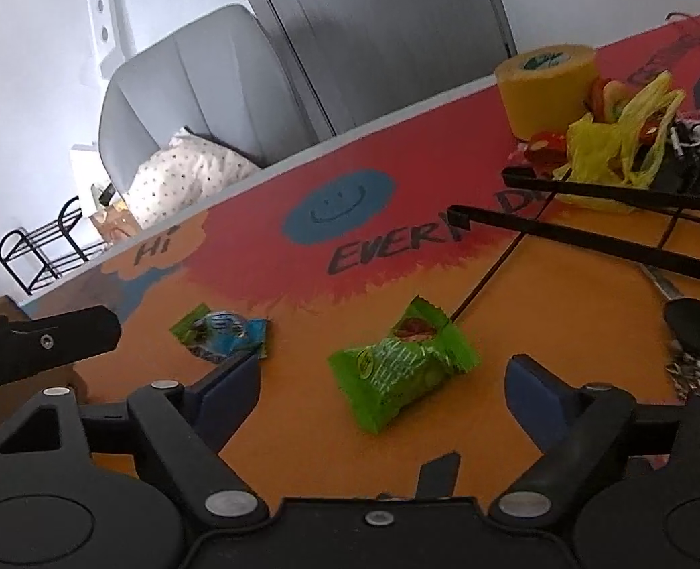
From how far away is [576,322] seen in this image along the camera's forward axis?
219mm

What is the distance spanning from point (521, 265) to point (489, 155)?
0.129m

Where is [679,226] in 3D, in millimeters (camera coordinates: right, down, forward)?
(174, -28, 223)

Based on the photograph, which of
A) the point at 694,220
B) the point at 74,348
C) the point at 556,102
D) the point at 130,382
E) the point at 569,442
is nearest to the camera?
the point at 569,442

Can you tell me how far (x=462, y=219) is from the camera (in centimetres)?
29.2

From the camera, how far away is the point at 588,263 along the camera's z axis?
0.790 ft

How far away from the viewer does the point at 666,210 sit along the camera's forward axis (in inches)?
9.17

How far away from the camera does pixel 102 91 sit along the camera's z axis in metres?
1.765

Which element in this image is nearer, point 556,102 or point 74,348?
point 74,348

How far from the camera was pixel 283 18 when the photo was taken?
5.427ft

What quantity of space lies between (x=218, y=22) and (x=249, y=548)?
107.4cm

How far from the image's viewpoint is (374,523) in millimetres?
57

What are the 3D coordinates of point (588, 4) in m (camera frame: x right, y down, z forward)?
(0.556, -0.649, 0.943)

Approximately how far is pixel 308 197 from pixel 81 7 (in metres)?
1.814

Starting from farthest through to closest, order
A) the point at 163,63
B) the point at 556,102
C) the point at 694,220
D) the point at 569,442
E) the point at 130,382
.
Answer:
the point at 163,63 → the point at 130,382 → the point at 556,102 → the point at 694,220 → the point at 569,442

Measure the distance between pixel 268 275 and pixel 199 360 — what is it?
81 mm

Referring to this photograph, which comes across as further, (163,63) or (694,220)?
(163,63)

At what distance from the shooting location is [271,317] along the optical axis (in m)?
0.324

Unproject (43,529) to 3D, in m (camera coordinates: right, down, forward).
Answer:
(-0.038, 0.031, 0.049)

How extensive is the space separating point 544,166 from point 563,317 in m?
0.130

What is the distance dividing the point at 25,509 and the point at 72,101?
220.6 centimetres

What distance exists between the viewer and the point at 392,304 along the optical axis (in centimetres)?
28.5
